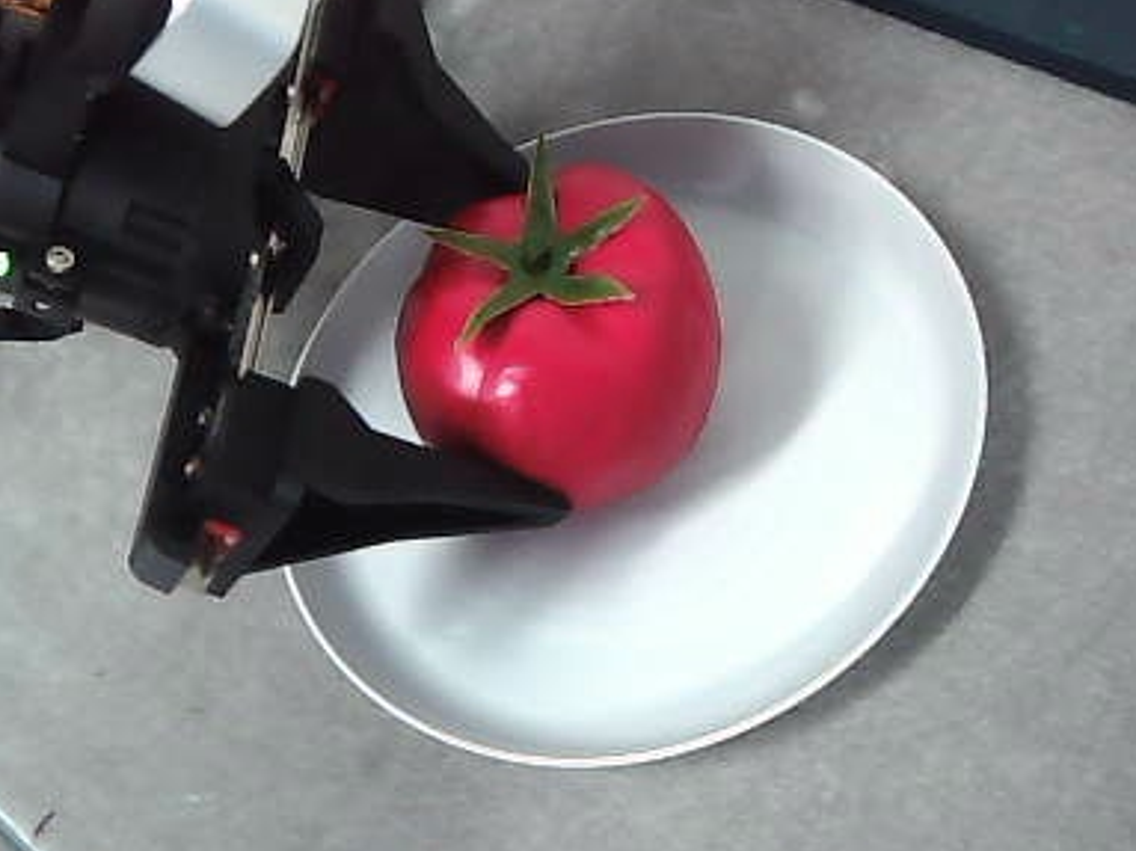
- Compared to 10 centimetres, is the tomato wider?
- No.
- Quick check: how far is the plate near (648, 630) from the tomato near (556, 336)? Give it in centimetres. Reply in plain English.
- The distance of the plate near (648, 630) from the tomato near (556, 336) is about 8.1 centimetres.
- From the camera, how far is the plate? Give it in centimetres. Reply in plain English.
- The estimated depth of the plate from the camera is 33.6 centimetres.
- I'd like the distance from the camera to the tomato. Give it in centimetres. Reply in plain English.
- From the viewpoint of this photo, the tomato is 29.8 centimetres away.
